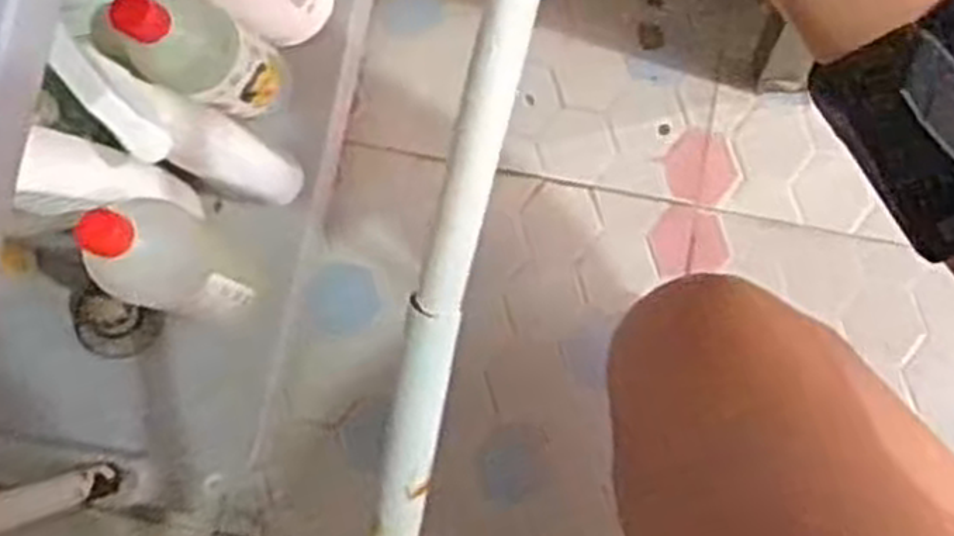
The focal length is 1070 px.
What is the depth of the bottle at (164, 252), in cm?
65.5
